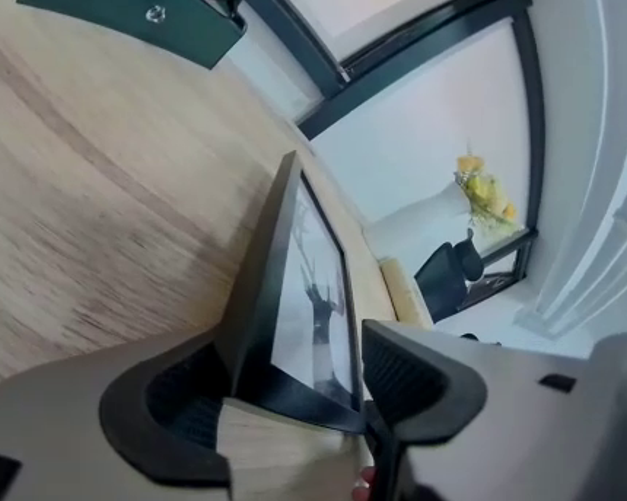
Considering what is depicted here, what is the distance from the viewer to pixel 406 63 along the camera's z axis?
53.5 cm

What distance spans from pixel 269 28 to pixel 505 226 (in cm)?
85.1

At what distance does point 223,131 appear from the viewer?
19.0 centimetres

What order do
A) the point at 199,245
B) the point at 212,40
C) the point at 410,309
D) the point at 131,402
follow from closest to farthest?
the point at 131,402 → the point at 199,245 → the point at 212,40 → the point at 410,309

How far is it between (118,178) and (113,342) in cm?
8.0

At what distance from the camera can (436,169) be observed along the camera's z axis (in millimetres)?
942

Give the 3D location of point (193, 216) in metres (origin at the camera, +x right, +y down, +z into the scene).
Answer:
(-0.073, -0.020, 0.122)

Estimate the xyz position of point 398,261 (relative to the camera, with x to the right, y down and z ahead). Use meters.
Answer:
(0.186, 0.026, 0.471)

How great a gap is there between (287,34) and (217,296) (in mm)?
767

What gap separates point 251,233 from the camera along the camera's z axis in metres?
0.163

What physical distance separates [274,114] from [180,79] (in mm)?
238

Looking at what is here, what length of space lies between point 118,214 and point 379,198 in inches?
41.96

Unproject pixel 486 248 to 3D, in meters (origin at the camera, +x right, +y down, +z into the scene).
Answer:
(1.401, 0.015, 1.561)

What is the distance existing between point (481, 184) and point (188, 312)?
518 millimetres

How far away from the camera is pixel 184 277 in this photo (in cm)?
10.2

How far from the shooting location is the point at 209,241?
0.125 meters

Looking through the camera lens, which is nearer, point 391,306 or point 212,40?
point 212,40

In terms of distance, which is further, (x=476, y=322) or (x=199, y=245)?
(x=476, y=322)

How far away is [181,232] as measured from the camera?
110 millimetres

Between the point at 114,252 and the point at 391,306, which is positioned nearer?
the point at 114,252

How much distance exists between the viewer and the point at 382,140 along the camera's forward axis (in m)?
0.811

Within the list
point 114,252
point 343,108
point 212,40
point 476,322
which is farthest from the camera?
point 476,322

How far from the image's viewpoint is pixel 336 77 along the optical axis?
590mm
